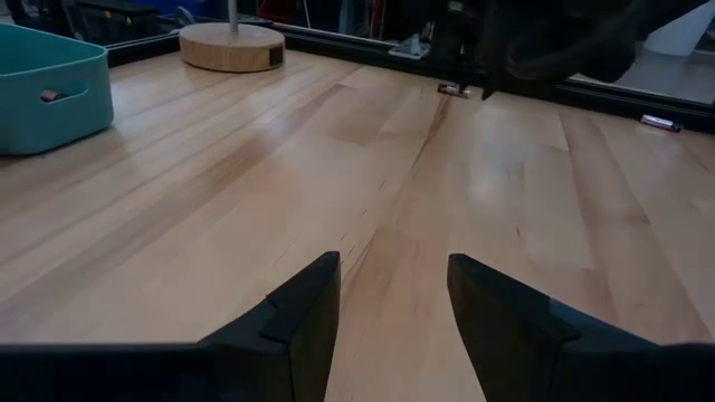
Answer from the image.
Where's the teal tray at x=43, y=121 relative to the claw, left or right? From the hand's current position, the teal tray is to the left.
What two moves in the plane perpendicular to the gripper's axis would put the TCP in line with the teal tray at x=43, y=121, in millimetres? The in-plane displacement from the gripper axis to the teal tray at x=43, y=121 amounts to 235 millimetres to the left and 24 millimetres up.
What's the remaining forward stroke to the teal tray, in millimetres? Along where the gripper points, the separation between its tips and the teal tray is 161 millimetres.
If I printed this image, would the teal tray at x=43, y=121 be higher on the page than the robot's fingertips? Yes.
